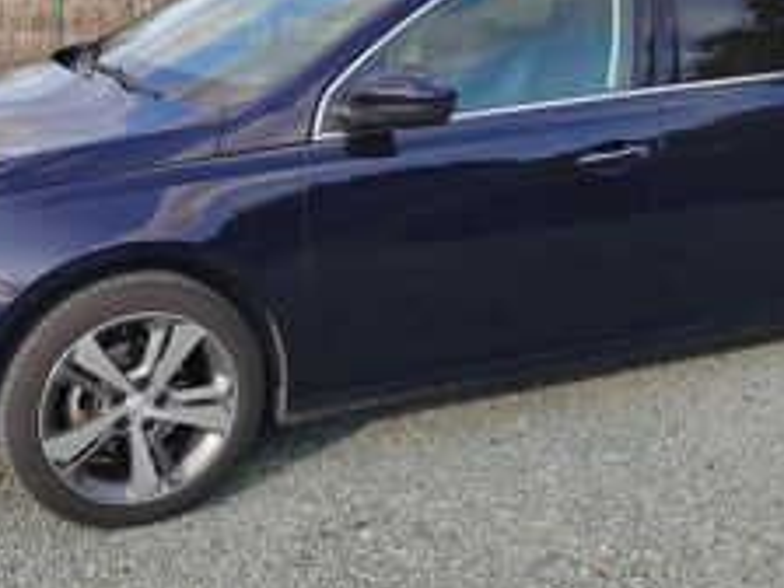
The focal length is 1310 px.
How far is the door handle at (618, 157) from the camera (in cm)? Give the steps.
Edges: (576, 166), (651, 147)
True span ≈ 21.1 cm
Apparent span = sqrt((651 - 576)^2 + (166 - 147)^2) = 77 px
Depth = focal length * true span / apparent span = 1310 * 21.1 / 77 = 359.0 cm
